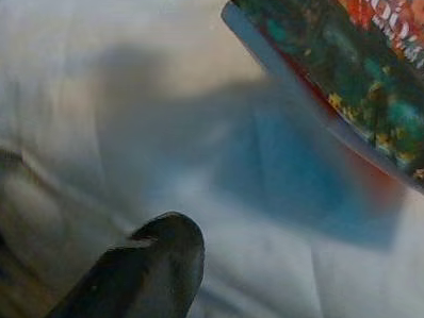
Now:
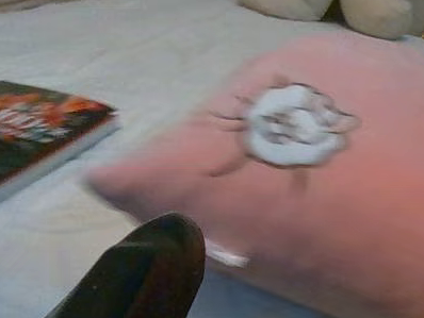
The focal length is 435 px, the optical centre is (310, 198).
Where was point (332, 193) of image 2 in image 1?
out of view
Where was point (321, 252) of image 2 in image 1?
out of view
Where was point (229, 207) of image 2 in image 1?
out of view
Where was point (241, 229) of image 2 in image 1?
out of view
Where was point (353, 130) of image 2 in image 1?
out of view
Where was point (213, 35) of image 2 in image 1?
out of view
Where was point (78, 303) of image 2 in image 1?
on the gripper
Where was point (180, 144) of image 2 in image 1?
out of view
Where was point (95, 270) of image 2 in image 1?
on the gripper
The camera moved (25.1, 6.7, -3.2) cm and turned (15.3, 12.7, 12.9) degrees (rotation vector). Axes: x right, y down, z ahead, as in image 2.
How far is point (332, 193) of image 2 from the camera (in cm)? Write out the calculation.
Same point in image 1: out of view, so can't triangulate
Estimated depth ≈ 25.5 cm
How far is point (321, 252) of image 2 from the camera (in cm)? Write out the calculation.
Same point in image 1: out of view, so can't triangulate
Estimated depth ≈ 24.9 cm
